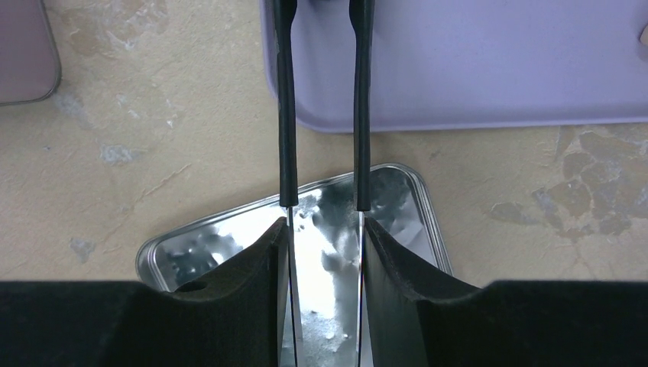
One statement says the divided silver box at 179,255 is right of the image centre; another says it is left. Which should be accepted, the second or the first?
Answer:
the second
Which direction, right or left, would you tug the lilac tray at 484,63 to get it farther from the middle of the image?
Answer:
right
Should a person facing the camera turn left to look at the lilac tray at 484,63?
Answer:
yes
